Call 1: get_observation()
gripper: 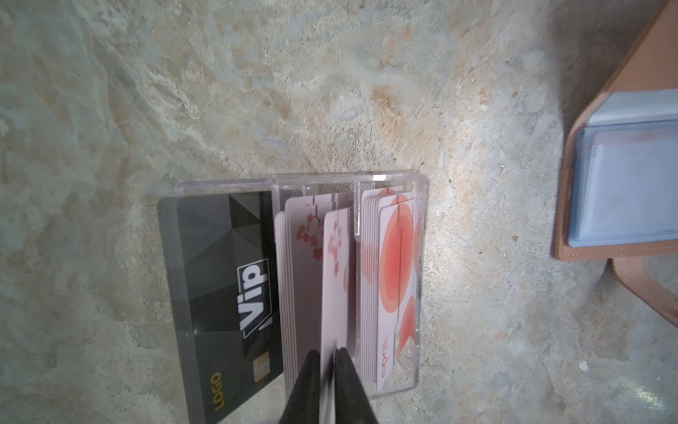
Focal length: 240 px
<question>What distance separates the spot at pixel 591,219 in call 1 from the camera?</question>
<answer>15.0 centimeters.</answer>
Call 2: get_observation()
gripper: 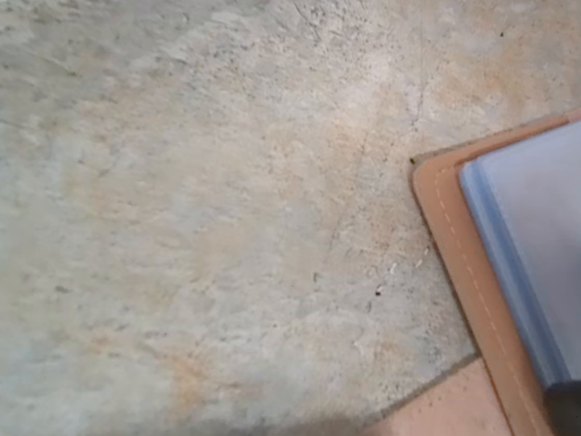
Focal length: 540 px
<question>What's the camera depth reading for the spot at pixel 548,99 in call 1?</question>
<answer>14.4 centimeters.</answer>
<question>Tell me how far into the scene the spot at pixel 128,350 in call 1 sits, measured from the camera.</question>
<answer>15.2 centimeters.</answer>
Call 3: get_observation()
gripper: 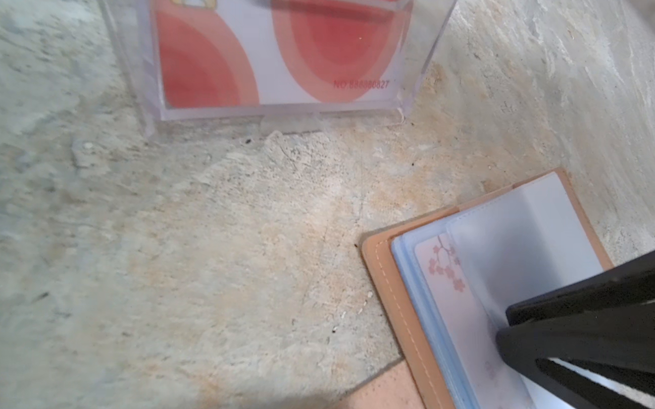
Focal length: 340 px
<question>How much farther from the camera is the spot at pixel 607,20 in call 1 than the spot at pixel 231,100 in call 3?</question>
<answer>2.9 centimeters.</answer>
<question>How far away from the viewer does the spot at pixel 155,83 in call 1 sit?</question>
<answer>12.7 centimeters.</answer>
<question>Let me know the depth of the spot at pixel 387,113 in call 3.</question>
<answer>14.7 centimeters.</answer>
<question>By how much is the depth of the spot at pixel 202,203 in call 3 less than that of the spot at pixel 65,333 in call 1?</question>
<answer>4.8 centimeters.</answer>
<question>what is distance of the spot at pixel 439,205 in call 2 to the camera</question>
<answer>11.2 centimeters.</answer>
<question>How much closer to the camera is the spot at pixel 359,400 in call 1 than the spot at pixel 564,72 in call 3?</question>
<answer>19.1 centimeters.</answer>
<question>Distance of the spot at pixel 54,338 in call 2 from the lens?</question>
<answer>8.9 centimeters.</answer>
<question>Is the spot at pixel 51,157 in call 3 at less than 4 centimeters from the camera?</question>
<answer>No.</answer>
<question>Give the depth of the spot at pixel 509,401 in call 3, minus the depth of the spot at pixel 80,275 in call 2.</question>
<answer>2.2 centimeters.</answer>
